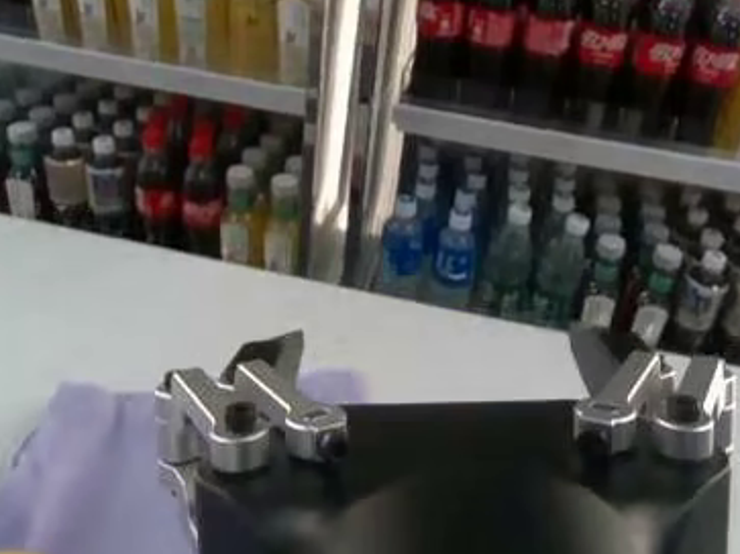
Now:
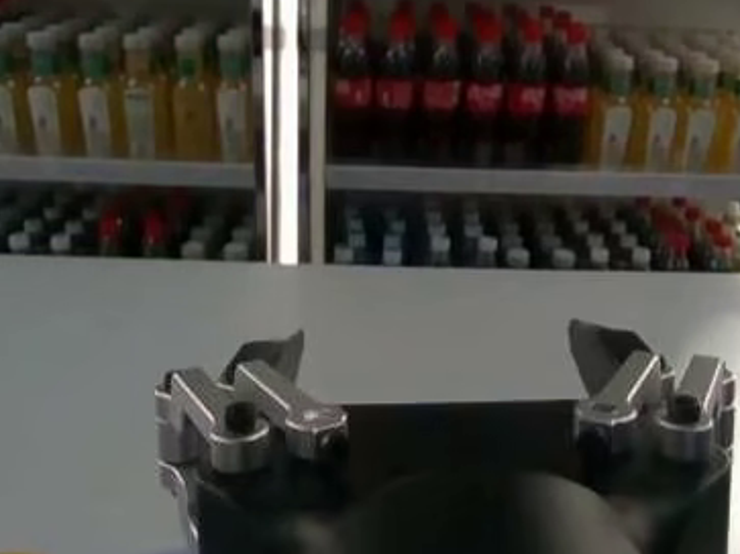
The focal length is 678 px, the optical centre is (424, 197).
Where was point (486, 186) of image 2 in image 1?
[587, 157]
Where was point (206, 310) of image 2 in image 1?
[119, 342]
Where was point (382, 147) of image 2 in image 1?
[466, 91]
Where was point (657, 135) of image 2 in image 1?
out of view
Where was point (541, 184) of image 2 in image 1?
[655, 165]
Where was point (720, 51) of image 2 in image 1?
out of view
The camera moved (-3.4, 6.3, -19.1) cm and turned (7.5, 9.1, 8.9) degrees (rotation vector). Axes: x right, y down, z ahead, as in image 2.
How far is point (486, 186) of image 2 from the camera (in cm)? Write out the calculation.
Same point in image 1: (587, 157)
Lens distortion: small
Without the rotation = (587, 157) rotated by (-7.5, -9.1, -8.9) degrees = (475, 230)
Disparity in y = 230 - 186 = 44 px
Pixels from centre = 230 - 197 = 33 px
Depth = (focal length · move down - pixels from centre · move ahead) / disparity = (678 · 6.3 - 33 · (-19.1)) / 44 = (4271.4 - (-630.3)) / 44 = 4901.7 / 44 = 111.4 cm
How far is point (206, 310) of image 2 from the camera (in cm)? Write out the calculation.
Same point in image 1: (119, 342)
Lens distortion: small
Without the rotation = (119, 342) rotated by (-7.5, -9.1, -8.9) degrees = (-1, 518)
Disparity in y = 518 - 310 = 208 px
Pixels from centre = 518 - 197 = 321 px
Depth = (focal length · move down - pixels from centre · move ahead) / disparity = (678 · 6.3 - 321 · (-19.1)) / 208 = (4271.4 - (-6131.1)) / 208 = 10402.5 / 208 = 50.0 cm
